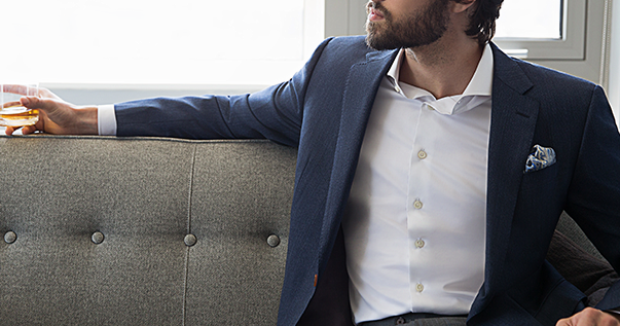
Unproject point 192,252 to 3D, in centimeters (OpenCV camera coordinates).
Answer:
(-23, 18, 135)

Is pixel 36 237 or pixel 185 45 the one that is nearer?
pixel 36 237

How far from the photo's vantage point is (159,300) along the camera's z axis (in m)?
1.32

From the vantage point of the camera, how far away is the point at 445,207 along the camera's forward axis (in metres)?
1.25

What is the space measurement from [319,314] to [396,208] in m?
0.24

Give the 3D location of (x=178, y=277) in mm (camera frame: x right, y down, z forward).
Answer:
(-257, 223, 1329)

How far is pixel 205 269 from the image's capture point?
134 centimetres

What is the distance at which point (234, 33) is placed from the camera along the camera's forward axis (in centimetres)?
260

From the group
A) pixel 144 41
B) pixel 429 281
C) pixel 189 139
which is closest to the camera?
pixel 429 281

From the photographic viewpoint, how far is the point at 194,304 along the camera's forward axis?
133 centimetres

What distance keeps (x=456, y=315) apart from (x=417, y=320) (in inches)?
3.1

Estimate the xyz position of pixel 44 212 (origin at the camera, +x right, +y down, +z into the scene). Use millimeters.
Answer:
(-527, 99, 1323)

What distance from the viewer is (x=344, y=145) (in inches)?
49.7

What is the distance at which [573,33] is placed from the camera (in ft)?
7.76

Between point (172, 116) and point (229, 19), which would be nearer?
point (172, 116)

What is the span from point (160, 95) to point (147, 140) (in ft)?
3.32

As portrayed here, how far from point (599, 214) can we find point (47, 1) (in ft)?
6.94

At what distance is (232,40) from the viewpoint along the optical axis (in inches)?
103

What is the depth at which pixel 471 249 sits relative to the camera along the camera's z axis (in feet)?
4.13

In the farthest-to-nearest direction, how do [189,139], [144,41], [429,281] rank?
[144,41], [189,139], [429,281]

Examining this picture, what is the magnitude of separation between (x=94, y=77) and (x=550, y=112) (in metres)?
1.78

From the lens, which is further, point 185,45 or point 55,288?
point 185,45

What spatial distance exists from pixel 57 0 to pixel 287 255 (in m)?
1.75
